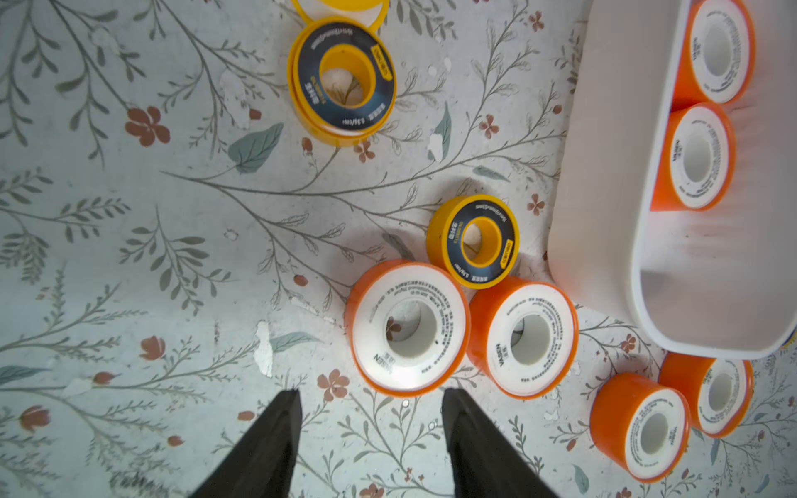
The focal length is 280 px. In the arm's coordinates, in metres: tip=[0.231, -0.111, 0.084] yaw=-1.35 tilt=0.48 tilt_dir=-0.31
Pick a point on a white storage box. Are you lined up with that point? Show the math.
White storage box: pixel (695, 275)
Spot straight below the gripper: (354, 343)
Offset right in the picture ≈ 0.287 m
Offset up in the picture ≈ 0.018 m
Picture right, in the arm's axes = (cos(yaw), sin(yaw)) = (cos(-1.35), sin(-1.35)) = (0.219, -0.976)
Picture up, in the arm's axes = (-sin(yaw), cos(yaw)) = (0.976, 0.219)
Move = offset right · picture right + offset up · picture up = 0.287 · (0.219, -0.976) + 0.018 · (0.976, 0.219) = (0.080, -0.276) m
Target = tip + move = (0.231, -0.111) + (0.080, -0.276) = (0.311, -0.387) m
Length of the move = √(0.080² + (-0.276)²) = 0.287 m
Lined up (within 0.02 m)? 0.287 ≥ 0.02, so no
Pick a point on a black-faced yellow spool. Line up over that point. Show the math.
Black-faced yellow spool: pixel (480, 268)
Spot straight below the gripper: (354, 343)
Offset right in the picture ≈ 0.081 m
Offset up in the picture ≈ 0.032 m
Picture right, in the arm's axes = (cos(yaw), sin(yaw)) = (cos(-1.35), sin(-1.35)) = (0.219, -0.976)
Picture up, in the arm's axes = (-sin(yaw), cos(yaw)) = (0.976, 0.219)
Move = offset right · picture right + offset up · picture up = 0.081 · (0.219, -0.976) + 0.032 · (0.976, 0.219) = (0.049, -0.072) m
Target = tip + move = (0.231, -0.111) + (0.049, -0.072) = (0.280, -0.183) m
Length of the move = √(0.049² + (-0.072)²) = 0.087 m
Lined up before the move (within 0.02 m)? 0.087 ≥ 0.02, so no
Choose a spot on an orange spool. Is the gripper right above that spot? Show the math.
Orange spool: pixel (640, 412)
Spot straight below the gripper: (354, 343)
Offset right in the picture ≈ 0.218 m
Offset up in the picture ≈ -0.075 m
Picture right, in the arm's axes = (cos(yaw), sin(yaw)) = (cos(-1.35), sin(-1.35)) = (0.219, -0.976)
Picture up, in the arm's axes = (-sin(yaw), cos(yaw)) = (0.976, 0.219)
Move = offset right · picture right + offset up · picture up = 0.218 · (0.219, -0.976) + (-0.075) · (0.976, 0.219) = (-0.025, -0.229) m
Target = tip + move = (0.231, -0.111) + (-0.025, -0.229) = (0.206, -0.340) m
Length of the move = √((-0.025)² + (-0.229)²) = 0.230 m
Lined up (within 0.02 m)? 0.230 ≥ 0.02, so no
